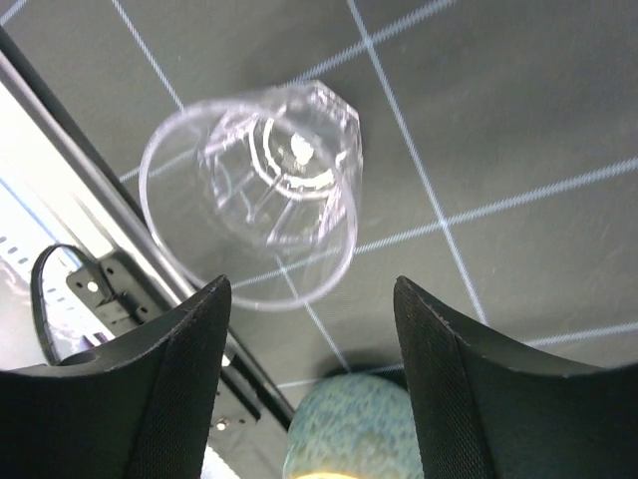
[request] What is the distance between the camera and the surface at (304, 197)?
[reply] Its depth is about 235 millimetres.
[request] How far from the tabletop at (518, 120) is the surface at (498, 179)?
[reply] About 31 millimetres, straight-line.
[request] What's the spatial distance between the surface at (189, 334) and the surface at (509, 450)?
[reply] Close to 76 millimetres.
